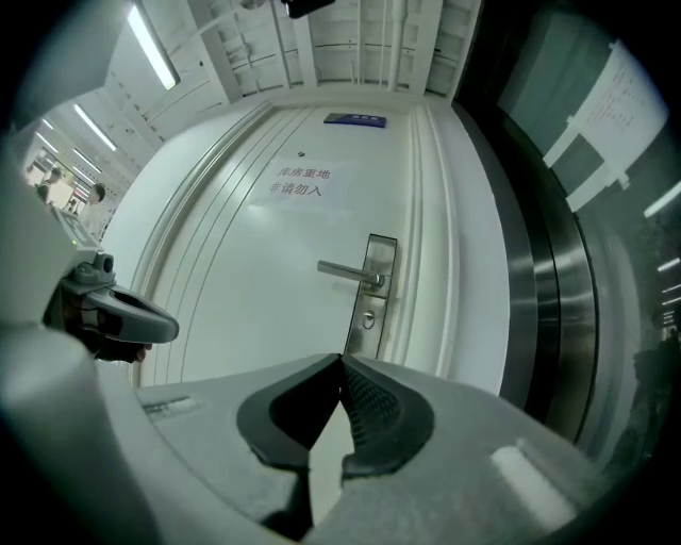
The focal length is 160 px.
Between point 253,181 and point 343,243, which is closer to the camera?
point 343,243

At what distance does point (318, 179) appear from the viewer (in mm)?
470

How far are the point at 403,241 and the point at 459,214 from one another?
0.182m

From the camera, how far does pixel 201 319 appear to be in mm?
359

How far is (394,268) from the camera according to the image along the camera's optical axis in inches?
14.10

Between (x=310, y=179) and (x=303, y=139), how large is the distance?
282 mm

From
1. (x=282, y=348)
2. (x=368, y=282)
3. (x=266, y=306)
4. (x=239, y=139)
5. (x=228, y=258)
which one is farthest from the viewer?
(x=239, y=139)

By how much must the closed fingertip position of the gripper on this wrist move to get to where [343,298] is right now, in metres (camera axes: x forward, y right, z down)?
(0.246, 0.010, 0.005)

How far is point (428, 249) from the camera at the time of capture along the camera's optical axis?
33.3 centimetres

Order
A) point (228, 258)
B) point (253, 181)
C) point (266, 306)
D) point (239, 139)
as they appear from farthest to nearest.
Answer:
point (239, 139) > point (253, 181) > point (228, 258) > point (266, 306)

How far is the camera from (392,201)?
42.5cm

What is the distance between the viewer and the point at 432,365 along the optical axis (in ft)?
0.828

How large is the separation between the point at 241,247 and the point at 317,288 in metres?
0.262

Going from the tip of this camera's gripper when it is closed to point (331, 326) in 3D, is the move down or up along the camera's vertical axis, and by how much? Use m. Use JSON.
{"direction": "down", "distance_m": 0.063}

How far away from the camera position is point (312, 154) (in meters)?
0.518

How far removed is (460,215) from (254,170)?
71.5cm

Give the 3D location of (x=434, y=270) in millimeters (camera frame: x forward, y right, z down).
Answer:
(313, 196, -3)

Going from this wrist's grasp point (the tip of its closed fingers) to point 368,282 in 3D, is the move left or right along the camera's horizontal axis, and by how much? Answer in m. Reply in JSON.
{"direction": "right", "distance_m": 0.058}

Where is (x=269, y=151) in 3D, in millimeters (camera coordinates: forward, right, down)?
(555, -304, -509)

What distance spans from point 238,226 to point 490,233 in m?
0.735

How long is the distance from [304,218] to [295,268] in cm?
14.6

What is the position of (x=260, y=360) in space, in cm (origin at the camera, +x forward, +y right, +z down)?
(32.2, -18.7, 20.3)

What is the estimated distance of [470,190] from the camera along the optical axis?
0.397 m

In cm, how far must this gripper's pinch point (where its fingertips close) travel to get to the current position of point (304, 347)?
25.6

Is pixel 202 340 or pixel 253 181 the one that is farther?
pixel 253 181

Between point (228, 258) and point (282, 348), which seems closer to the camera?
point (282, 348)

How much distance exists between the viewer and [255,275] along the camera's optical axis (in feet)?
1.266
